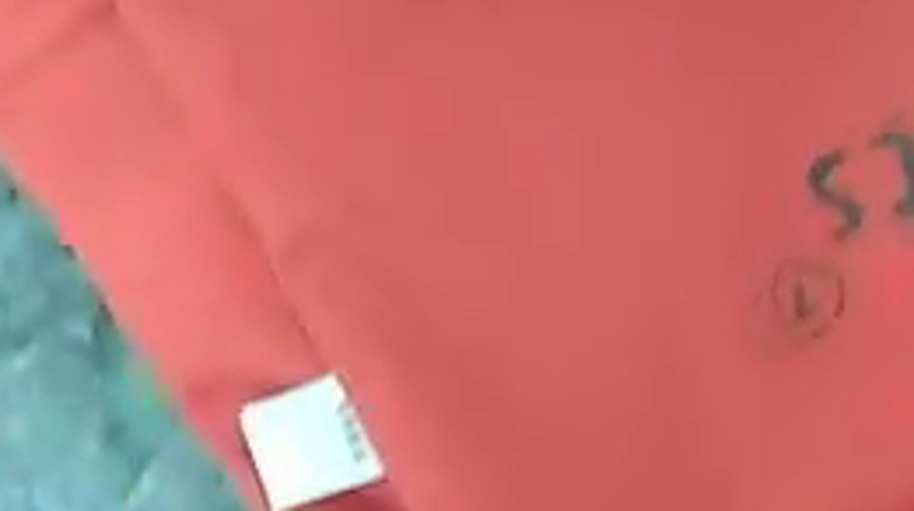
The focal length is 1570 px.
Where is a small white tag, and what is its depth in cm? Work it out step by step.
Position in the image: (309, 442)
Endpoints: (254, 465), (362, 425)
Apparent size = √((362 − 254)² + (465 − 425)²) = 115 px
True size ≈ 1.5 cm
Depth = focal length × true size / apparent size = 1570 × 1.5 / 115 = 20.5 cm
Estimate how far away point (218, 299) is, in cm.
21.0
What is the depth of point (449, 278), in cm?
20.5
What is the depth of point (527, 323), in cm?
20.7
